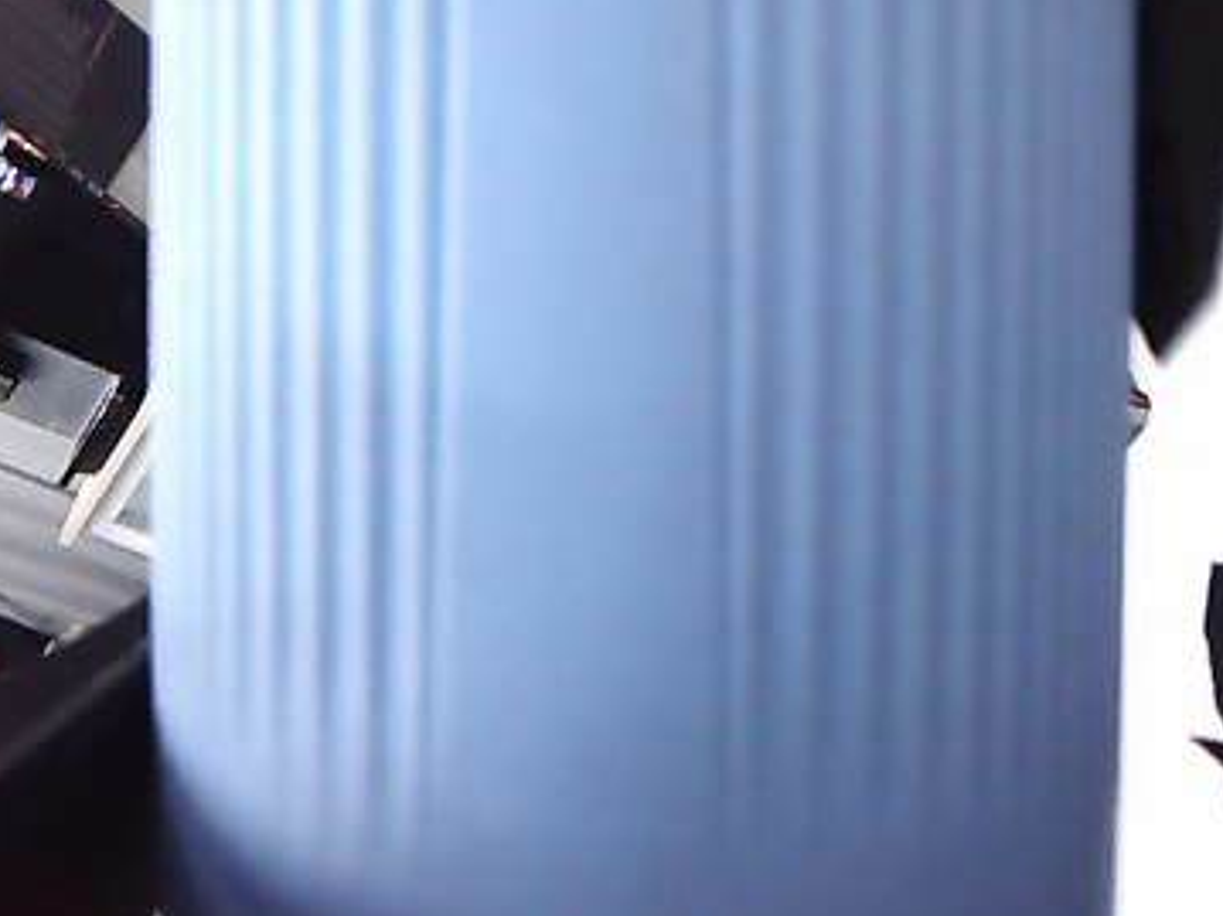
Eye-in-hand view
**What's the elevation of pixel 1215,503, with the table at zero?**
0.0 inches

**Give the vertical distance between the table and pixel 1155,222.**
9.3 inches

